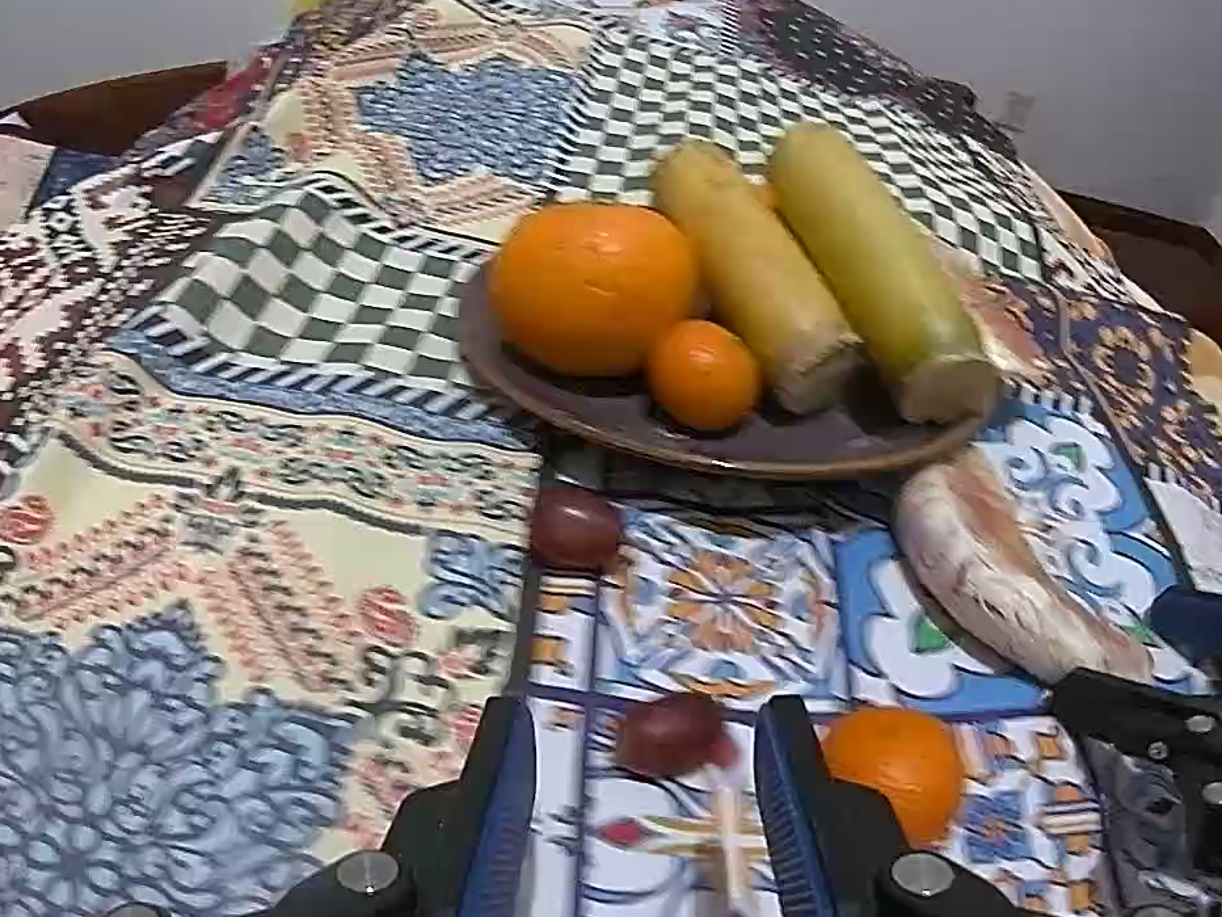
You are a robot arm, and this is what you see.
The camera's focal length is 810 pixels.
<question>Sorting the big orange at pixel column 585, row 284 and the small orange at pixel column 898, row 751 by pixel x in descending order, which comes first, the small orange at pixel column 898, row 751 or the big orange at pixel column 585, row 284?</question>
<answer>the small orange</answer>
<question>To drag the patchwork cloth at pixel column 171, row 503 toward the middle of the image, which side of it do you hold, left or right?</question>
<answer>right</answer>
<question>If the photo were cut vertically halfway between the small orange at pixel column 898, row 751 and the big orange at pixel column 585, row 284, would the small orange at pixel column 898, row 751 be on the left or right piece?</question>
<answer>right</answer>
